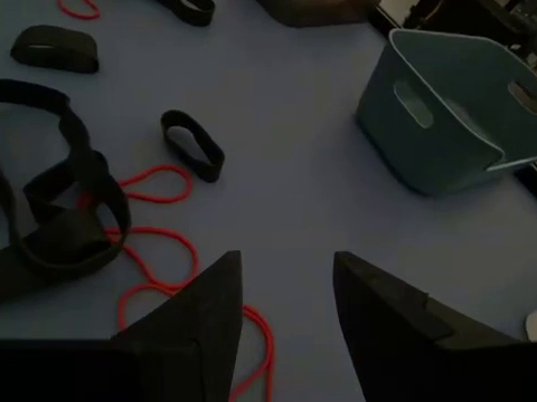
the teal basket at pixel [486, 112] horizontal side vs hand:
right
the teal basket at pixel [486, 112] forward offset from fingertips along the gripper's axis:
333 millimetres
